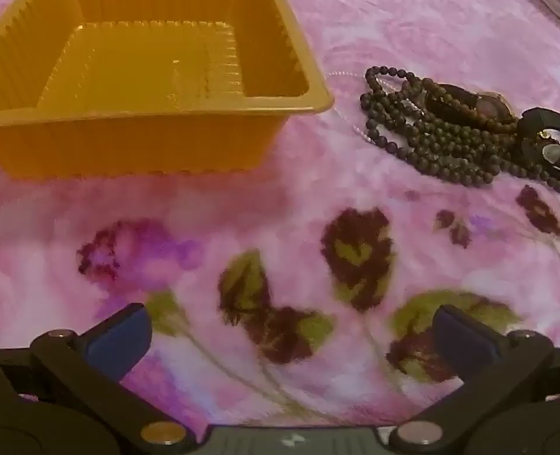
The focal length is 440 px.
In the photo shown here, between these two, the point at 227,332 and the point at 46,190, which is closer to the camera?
the point at 227,332

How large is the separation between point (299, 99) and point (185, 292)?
0.105 meters

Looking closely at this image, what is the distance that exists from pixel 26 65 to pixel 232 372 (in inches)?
9.49

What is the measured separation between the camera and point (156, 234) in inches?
8.41

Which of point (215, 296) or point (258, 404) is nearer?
point (258, 404)

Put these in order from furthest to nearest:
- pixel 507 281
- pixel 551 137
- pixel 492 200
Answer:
pixel 551 137 → pixel 492 200 → pixel 507 281

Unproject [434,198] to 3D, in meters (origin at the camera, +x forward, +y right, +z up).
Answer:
(0.255, 0.094, 0.017)

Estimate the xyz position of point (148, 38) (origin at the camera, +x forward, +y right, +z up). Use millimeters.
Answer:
(339, -114, 160)

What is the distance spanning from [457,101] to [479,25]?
26.2 cm

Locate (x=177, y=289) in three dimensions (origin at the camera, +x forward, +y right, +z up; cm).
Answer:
(19.7, -4.7, -2.9)

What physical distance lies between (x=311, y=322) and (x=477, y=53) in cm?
38.1

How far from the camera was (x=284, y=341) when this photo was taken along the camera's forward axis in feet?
0.617

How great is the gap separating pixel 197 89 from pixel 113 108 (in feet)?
0.413

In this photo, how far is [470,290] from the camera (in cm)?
21.3

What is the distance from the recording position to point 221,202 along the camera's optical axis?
0.758 feet

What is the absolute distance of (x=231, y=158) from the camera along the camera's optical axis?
0.765 ft

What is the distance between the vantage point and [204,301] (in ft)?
0.640

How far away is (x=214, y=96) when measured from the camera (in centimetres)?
29.8

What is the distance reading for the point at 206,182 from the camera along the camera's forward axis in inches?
9.43

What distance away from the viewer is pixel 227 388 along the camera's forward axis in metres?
0.174

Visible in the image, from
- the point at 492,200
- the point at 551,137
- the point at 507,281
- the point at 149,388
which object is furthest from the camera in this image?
the point at 551,137

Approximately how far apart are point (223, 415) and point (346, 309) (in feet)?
0.246

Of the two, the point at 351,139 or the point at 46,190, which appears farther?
the point at 351,139
